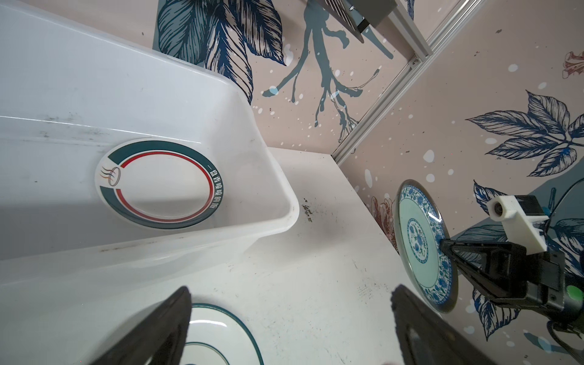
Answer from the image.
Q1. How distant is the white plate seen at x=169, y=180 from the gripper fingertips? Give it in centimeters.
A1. Roughly 33.5 centimeters.

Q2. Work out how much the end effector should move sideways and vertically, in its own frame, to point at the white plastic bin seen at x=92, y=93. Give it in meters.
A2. In the tool frame, pointing the fingers straight at the white plastic bin seen at x=92, y=93 calls for a shift of 0.297 meters left and 0.056 meters up.

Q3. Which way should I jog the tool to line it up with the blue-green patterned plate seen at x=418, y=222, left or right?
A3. The answer is right.

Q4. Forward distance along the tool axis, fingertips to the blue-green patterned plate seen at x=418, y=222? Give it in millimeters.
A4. 171 millimeters along the approach axis.

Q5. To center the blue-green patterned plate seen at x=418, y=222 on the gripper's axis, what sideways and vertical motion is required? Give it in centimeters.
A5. It's 18.5 centimeters right and 9.6 centimeters down in the gripper's frame.

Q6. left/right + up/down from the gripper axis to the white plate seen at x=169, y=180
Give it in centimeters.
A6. The sideways and vertical offset from the gripper's axis to the white plate seen at x=169, y=180 is 20.5 centimeters left and 7.4 centimeters down.

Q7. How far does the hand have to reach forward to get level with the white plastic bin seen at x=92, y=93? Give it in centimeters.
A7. 27.4 centimeters from the fingertips.

